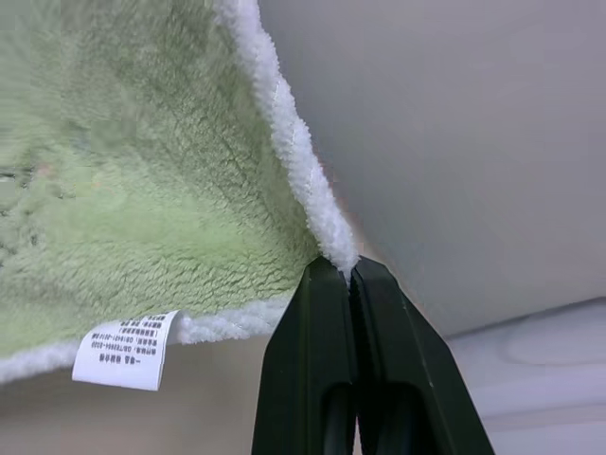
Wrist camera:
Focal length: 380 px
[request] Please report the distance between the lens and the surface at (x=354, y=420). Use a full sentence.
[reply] The surface at (x=354, y=420) sits 6.2 centimetres from the camera.
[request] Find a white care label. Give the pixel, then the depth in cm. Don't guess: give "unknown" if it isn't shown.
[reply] (x=124, y=351), 10.4 centimetres
